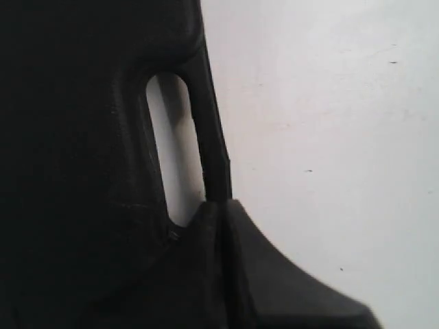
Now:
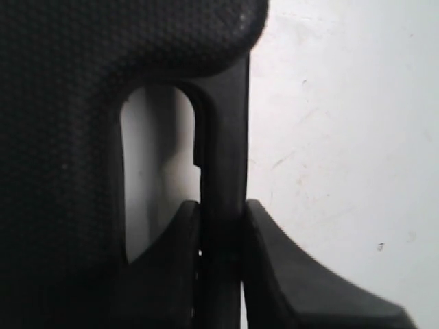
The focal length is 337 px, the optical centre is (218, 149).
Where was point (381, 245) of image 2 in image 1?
out of view
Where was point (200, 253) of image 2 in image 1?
on the gripper
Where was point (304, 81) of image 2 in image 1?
out of view
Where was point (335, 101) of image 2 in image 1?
out of view
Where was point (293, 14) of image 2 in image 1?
out of view
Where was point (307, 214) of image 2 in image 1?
out of view
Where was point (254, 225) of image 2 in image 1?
on the gripper
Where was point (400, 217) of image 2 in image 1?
out of view
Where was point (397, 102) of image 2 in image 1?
out of view
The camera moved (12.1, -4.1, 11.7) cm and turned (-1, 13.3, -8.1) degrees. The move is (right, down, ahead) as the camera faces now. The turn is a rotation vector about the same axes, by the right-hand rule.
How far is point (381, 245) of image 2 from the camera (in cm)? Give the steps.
Same point in image 1: out of view, so can't triangulate
Depth ≈ 17.0 cm
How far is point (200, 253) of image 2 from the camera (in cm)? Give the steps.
Same point in image 1: it moves with the camera, so can't triangulate
Depth ≈ 10.7 cm
